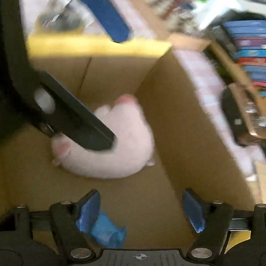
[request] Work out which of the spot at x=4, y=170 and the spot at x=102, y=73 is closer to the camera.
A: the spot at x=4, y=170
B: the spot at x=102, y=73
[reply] A
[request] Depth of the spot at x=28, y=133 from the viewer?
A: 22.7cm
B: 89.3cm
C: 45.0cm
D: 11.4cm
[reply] A
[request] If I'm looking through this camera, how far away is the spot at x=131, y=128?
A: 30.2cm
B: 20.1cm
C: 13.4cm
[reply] B
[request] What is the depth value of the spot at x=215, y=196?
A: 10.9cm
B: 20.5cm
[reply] B
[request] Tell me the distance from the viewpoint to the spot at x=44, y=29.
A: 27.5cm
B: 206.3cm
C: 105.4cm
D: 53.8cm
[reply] A
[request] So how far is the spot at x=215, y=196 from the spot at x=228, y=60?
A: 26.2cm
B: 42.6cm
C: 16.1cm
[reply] B
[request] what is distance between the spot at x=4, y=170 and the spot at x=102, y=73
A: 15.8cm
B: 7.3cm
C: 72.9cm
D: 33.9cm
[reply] A
